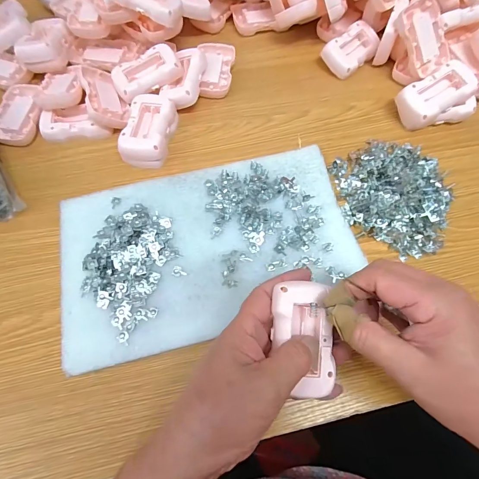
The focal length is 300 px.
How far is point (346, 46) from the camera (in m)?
0.417
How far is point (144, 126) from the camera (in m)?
0.350
